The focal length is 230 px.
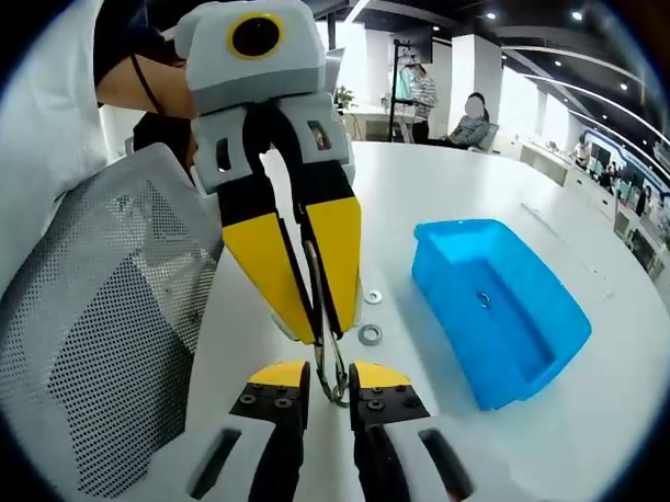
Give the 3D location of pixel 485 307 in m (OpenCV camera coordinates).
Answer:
(0.142, 0.052, 0.181)

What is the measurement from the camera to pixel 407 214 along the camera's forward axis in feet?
1.046

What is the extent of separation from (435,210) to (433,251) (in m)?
0.188

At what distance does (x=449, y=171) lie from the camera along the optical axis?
1.645 feet

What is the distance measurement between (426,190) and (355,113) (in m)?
2.061

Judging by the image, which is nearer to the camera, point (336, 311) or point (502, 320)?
point (336, 311)

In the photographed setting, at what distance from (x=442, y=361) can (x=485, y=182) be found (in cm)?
49.6

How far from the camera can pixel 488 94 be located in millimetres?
2770

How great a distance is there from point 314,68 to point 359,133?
3.024 m

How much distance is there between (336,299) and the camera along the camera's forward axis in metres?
0.075

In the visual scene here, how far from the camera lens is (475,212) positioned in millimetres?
337

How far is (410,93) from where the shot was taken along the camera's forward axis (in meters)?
1.513

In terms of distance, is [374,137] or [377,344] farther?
[374,137]

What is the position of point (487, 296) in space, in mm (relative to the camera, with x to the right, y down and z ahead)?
(151, 44, 191)

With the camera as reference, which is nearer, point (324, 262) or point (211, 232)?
point (324, 262)

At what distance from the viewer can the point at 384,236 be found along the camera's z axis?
0.902 feet

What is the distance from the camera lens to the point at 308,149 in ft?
0.316

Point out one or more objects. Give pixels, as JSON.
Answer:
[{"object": "tweezers", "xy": [327, 358]}]
